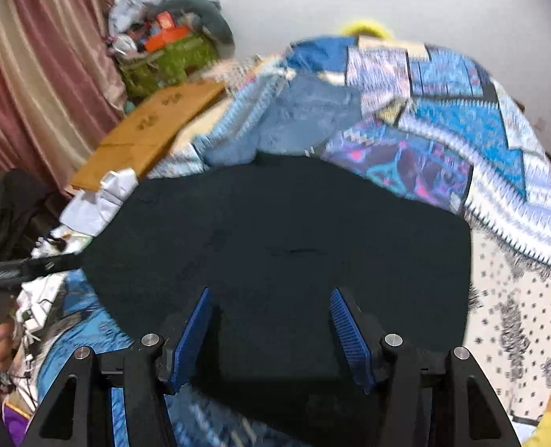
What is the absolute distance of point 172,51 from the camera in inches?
42.36

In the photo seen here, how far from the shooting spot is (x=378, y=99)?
0.45 m

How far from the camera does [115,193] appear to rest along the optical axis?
1.455 ft

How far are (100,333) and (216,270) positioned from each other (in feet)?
0.40

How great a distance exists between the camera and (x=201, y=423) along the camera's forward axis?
0.10 m

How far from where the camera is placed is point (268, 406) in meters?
0.10

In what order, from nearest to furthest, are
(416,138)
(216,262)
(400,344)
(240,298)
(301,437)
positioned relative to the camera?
(400,344) < (301,437) < (240,298) < (216,262) < (416,138)

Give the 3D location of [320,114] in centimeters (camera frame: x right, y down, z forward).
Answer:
(8.8, -21.5, 44.6)

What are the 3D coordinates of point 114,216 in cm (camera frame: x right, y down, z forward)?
(-26.0, -1.3, 33.7)

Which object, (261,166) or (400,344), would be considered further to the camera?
(261,166)

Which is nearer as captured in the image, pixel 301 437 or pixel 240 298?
pixel 301 437

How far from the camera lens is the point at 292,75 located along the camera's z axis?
21.38 inches

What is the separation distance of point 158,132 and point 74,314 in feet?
1.71

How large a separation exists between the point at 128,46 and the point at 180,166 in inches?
62.29

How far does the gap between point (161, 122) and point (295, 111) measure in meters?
0.40

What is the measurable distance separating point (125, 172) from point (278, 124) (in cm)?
34.0

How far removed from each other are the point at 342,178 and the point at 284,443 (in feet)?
0.69

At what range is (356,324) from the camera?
0.08 metres

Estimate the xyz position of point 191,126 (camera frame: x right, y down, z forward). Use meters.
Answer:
(-0.187, -0.219, 0.496)

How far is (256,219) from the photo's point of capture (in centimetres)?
20.2

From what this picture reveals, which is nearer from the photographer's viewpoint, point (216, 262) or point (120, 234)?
point (216, 262)

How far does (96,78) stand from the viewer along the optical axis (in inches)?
43.71

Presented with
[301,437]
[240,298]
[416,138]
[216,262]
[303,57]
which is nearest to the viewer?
[301,437]
